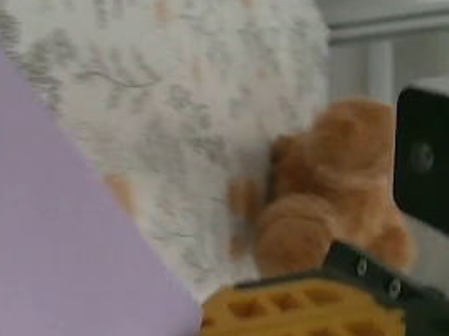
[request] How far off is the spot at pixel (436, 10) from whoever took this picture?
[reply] 85.2 cm
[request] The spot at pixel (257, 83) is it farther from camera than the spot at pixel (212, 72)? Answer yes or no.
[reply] yes
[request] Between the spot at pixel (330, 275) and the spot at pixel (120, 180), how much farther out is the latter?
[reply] 13.2 cm
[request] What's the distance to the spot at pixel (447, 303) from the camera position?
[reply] 20.2 cm
